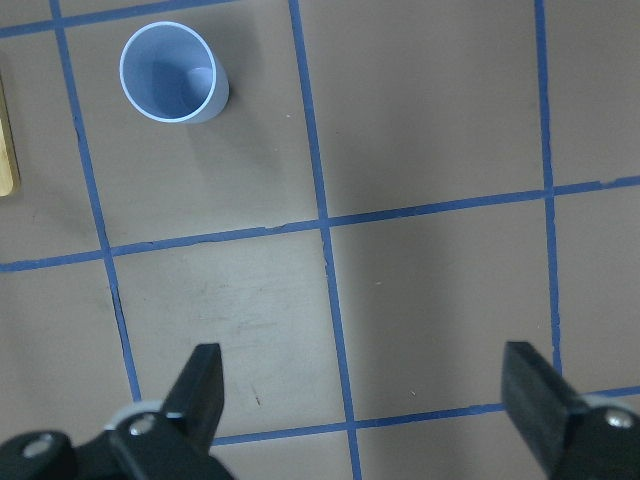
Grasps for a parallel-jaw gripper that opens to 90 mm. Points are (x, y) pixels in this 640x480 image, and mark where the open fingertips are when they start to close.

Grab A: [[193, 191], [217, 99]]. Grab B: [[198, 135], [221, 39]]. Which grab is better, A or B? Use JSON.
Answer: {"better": "B", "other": "finger_hits_object"}

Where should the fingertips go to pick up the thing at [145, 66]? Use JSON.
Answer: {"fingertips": [[155, 124], [196, 29]]}

